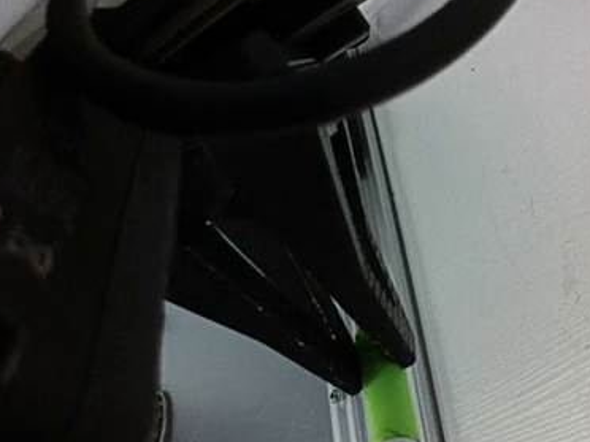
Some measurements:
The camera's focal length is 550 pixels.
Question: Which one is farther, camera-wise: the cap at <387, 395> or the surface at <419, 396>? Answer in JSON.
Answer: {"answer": "surface at <419, 396>"}

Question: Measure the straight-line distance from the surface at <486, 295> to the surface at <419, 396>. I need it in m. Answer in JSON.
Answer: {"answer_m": 0.076}

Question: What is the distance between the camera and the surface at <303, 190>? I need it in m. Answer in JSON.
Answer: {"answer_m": 0.098}

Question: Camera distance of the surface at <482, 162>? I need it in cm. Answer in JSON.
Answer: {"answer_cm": 34.8}

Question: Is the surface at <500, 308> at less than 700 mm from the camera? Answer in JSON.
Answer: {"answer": true}

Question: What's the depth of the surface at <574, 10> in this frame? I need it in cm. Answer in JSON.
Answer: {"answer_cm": 30.8}

